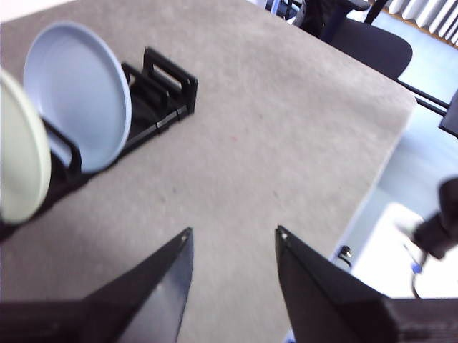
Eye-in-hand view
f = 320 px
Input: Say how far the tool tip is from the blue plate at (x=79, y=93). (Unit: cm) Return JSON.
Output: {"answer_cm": 41.2}
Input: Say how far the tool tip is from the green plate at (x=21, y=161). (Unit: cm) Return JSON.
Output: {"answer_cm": 36.6}
